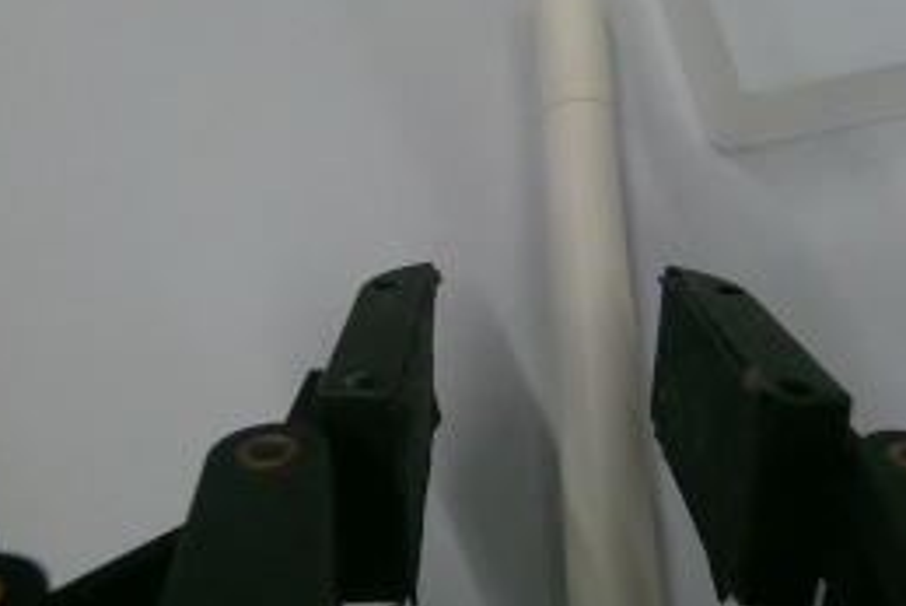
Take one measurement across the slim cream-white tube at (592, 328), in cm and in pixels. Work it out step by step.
Actual size: about 1.2 cm
Edge pixels: (557, 330), (634, 326)
Apparent size = sqrt((634 - 557)^2 + (330 - 326)^2) = 77 px
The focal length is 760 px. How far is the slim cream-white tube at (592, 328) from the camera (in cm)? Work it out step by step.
Depth = focal length * actual size / apparent size = 760 * 1.2 / 77 = 11.8 cm
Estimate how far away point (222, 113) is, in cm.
14.5
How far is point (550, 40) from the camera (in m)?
0.14
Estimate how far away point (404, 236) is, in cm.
13.5
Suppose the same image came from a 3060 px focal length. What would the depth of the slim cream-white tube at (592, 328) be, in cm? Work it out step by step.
Depth = focal length * actual size / apparent size = 3060 * 1.2 / 77 = 47.7 cm
